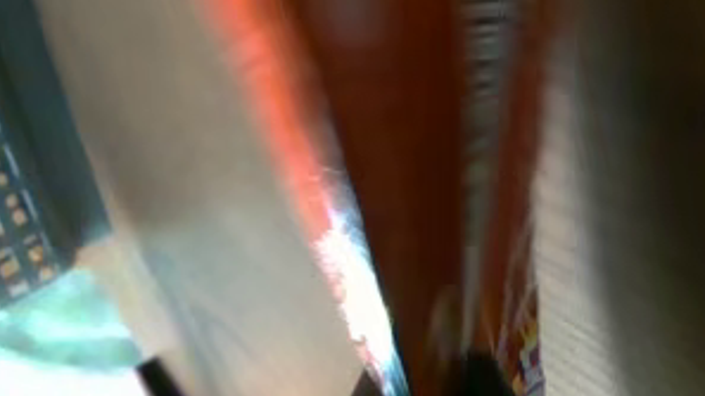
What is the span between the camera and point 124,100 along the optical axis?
376mm

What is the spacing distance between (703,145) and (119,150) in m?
0.394

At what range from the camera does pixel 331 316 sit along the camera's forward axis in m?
0.241

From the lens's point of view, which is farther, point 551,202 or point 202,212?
point 202,212

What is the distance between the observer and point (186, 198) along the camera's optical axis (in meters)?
0.348

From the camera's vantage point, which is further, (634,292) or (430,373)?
(634,292)

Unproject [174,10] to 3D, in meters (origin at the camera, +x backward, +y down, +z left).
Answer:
(-0.250, -0.061, 0.057)

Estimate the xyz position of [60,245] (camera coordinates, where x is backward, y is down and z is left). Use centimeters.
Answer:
(-58.1, 3.3, 21.0)

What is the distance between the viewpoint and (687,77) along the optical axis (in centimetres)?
8.7

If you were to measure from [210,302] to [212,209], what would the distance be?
3.75 inches

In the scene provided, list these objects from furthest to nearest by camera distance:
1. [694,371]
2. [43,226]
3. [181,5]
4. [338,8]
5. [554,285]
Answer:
[43,226], [181,5], [554,285], [694,371], [338,8]

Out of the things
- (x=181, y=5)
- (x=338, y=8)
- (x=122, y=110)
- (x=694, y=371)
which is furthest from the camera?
(x=122, y=110)

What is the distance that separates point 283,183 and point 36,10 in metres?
0.349

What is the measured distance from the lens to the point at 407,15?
7.6 cm

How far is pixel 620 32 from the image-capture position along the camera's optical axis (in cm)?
9.3

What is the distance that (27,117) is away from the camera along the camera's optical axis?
529 millimetres

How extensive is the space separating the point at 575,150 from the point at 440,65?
1.57 inches

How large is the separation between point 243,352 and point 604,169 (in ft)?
0.956

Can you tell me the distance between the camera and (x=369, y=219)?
0.077 meters

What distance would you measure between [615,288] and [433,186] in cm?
5.0

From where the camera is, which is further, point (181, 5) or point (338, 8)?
point (181, 5)

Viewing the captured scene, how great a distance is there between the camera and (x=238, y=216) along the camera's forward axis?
286mm

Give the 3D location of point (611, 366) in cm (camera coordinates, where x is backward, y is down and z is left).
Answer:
(-12.4, 2.7, -4.2)
